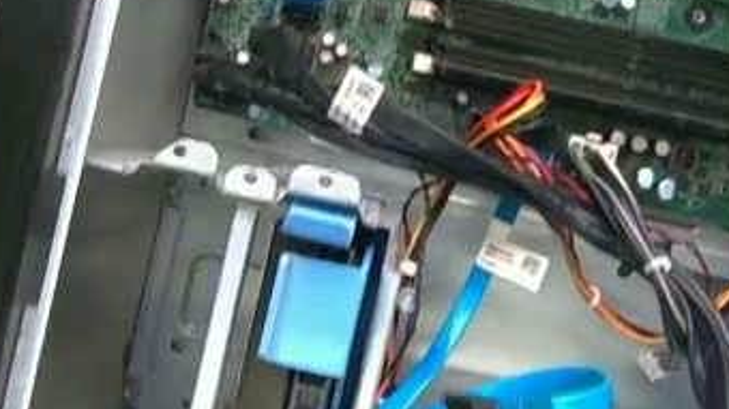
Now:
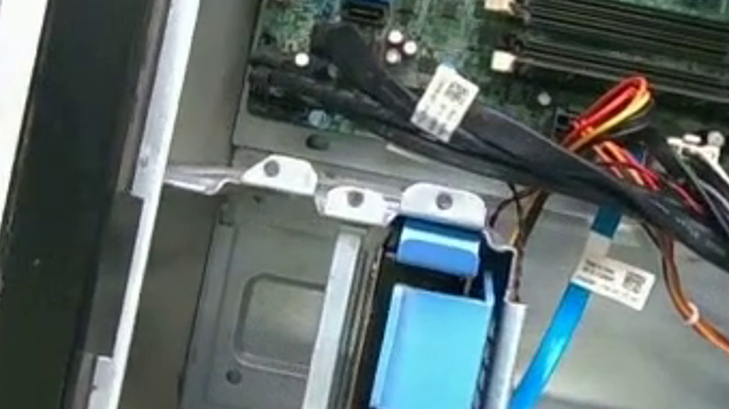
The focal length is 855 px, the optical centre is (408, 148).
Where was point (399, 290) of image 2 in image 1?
[286, 258]
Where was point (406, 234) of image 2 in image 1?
[292, 210]
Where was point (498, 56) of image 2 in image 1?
[418, 58]
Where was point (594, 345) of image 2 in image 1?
[509, 326]
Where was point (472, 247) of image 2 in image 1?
[349, 223]
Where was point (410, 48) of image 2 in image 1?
[342, 49]
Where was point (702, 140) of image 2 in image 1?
[604, 139]
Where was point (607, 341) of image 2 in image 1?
[520, 322]
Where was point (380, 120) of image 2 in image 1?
[303, 114]
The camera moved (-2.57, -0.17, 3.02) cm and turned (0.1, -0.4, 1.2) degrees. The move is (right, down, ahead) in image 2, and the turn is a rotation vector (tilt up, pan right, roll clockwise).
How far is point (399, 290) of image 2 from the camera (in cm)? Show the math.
Same point in image 1: (286, 258)
Lens distortion: small
Without the rotation = (286, 258) rotated by (-0.1, 0.4, -1.2) degrees = (294, 262)
Disparity in x = 294 − 399 = -105 px
Pixels from centre = 294 − 408 = -114 px
Depth = (focal length × move right − pixels from centre × move ahead) ÷ disparity = (855 × (-2.57) − (-114) × 3.02) ÷ (-105) = (-2197.35 − (-344.28)) ÷ (-105) = -1853.07 ÷ (-105) = 17.6 cm
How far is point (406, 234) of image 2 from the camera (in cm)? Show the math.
Same point in image 1: (292, 210)
Lens distortion: small
Without the rotation = (292, 210) rotated by (-0.1, 0.4, -1.2) degrees = (299, 214)
Disparity in x = 299 − 406 = -107 px
Pixels from centre = 299 − 408 = -109 px
Depth = (focal length × move right − pixels from centre × move ahead) ÷ disparity = (855 × (-2.57) − (-109) × 3.02) ÷ (-107) = (-2197.35 − (-329.18)) ÷ (-107) = -1868.17 ÷ (-107) = 17.5 cm
